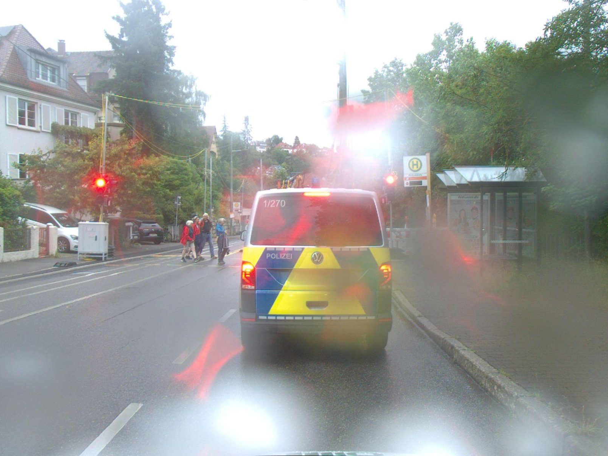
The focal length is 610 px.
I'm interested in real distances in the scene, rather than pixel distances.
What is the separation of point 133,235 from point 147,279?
1669 cm

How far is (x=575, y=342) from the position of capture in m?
7.29

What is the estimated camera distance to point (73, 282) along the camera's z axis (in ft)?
49.3

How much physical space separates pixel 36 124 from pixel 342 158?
93.5 feet

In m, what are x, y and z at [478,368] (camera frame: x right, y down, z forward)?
(1.80, 1.38, 6.34)

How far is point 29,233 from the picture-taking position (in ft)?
71.7

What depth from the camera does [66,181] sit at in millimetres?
28775

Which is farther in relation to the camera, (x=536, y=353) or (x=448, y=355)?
(x=448, y=355)

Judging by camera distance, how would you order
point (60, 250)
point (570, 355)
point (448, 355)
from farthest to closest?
point (60, 250) → point (448, 355) → point (570, 355)

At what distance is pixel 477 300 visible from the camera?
1161cm

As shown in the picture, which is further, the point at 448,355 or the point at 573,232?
the point at 573,232

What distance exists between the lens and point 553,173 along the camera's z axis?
21.8 m

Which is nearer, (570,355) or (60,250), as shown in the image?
(570,355)

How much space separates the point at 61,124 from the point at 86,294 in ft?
93.5

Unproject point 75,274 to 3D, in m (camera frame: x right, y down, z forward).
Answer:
(-6.60, 1.28, 17.67)

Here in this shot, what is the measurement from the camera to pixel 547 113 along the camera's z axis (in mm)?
13474

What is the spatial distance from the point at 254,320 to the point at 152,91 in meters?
40.7

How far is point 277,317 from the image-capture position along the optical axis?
696 cm

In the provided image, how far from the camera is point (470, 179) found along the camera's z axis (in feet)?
48.0

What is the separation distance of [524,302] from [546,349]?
14.7 ft

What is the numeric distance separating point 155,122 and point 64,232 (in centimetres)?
2109

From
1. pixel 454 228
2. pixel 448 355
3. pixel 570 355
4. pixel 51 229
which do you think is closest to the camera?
pixel 570 355

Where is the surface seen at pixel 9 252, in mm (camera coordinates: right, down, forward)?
(-9839, 770, 20477)
